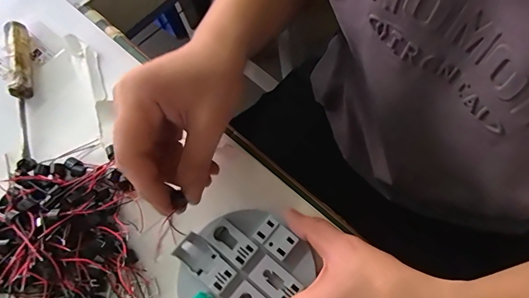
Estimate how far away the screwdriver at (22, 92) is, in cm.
33.0
